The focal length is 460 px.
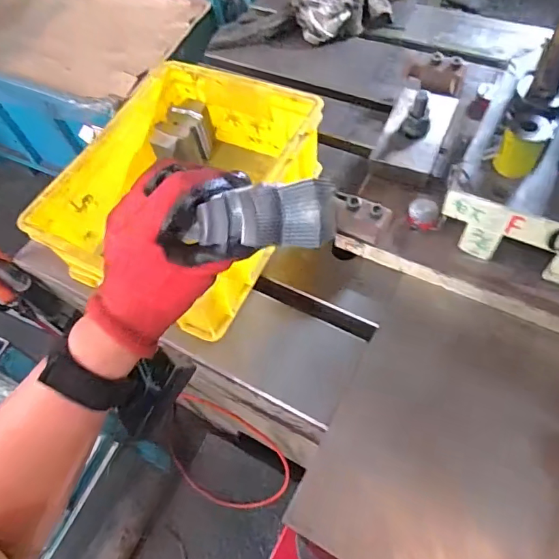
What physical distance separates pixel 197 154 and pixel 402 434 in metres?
0.509

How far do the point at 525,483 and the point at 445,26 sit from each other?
886 millimetres

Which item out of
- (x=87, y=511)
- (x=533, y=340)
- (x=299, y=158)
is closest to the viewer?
(x=533, y=340)

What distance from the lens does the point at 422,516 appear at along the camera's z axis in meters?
0.471

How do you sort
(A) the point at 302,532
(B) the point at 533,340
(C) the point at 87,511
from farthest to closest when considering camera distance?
(C) the point at 87,511
(B) the point at 533,340
(A) the point at 302,532

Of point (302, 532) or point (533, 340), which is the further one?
point (533, 340)

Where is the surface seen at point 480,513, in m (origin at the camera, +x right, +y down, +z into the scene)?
(0.206, 0.241, 0.479)

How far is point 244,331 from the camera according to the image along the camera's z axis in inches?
23.49

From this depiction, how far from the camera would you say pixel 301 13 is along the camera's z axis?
3.070ft

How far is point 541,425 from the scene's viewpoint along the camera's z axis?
50.9 cm

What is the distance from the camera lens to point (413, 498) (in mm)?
480

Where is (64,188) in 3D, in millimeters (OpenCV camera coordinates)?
(-284, -120, 607)

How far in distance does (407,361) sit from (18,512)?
41.0 cm

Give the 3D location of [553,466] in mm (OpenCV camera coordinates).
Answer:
(289, 198, 492)

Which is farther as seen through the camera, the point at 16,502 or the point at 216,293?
the point at 216,293

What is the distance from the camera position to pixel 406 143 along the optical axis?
0.640 metres

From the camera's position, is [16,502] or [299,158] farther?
[299,158]

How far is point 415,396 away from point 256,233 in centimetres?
34.2

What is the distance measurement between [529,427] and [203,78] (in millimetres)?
644

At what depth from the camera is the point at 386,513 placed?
1.559ft

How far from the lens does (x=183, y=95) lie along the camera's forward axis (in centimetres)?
74.3

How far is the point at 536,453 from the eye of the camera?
0.500 meters

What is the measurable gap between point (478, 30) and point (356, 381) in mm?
807
